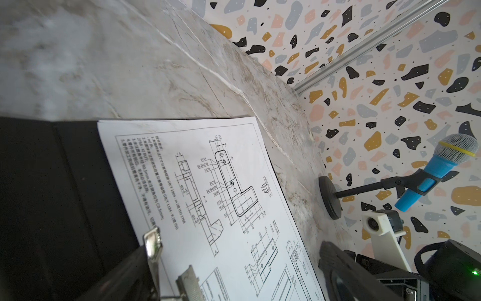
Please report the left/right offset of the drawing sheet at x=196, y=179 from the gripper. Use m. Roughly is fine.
0.04 left
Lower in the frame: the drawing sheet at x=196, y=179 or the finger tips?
the finger tips
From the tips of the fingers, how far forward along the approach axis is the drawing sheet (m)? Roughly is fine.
0.07
